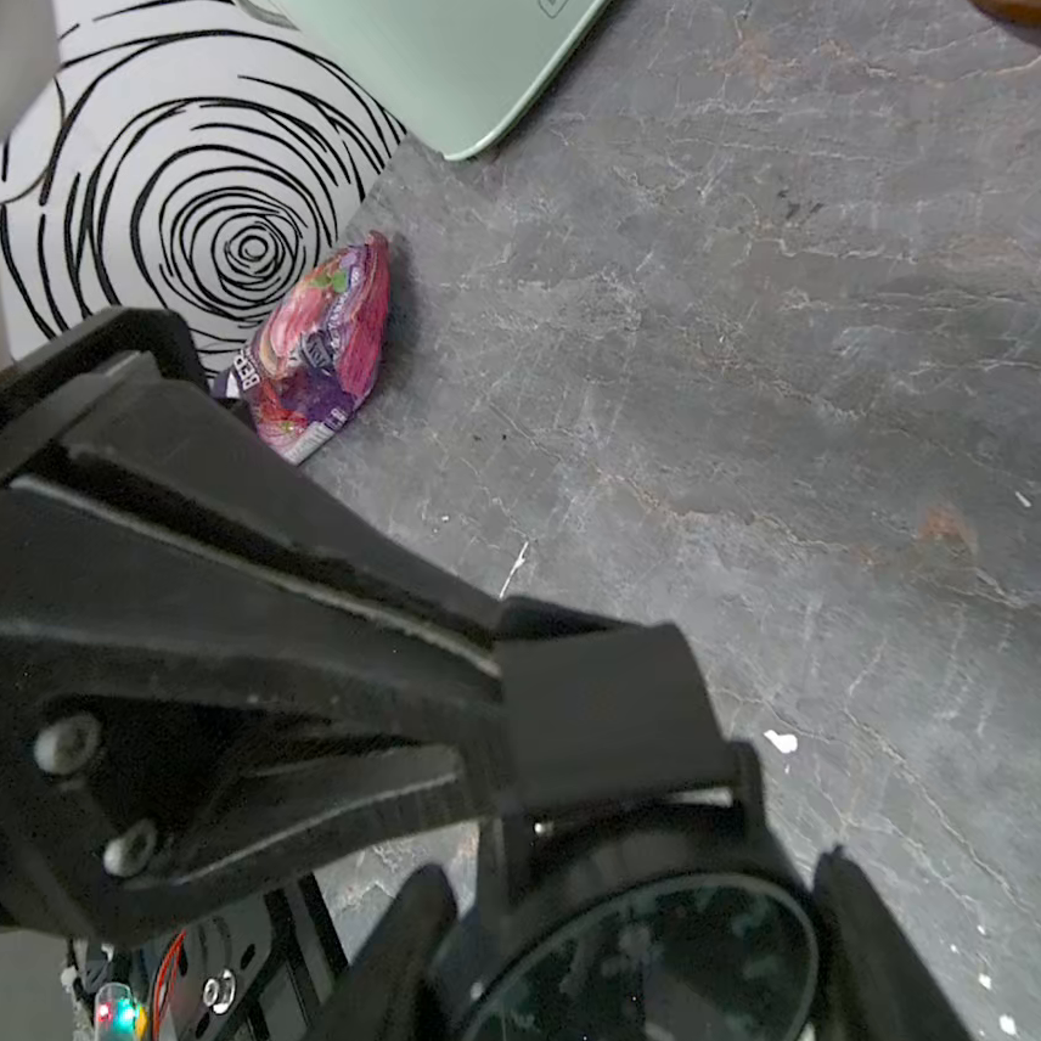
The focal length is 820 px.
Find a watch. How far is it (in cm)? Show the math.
Location: (626, 967)
Edge pixels: (478, 896), (815, 909)
Apparent size = sqrt((815 - 478)**2 + (909 - 896)**2) = 337 px
Real size ~ 3.4 cm
Depth = focal length * real size / apparent size = 820 * 3.4 / 337 = 8.3 cm
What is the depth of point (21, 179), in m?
0.524
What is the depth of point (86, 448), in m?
0.110
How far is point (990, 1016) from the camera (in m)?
0.210
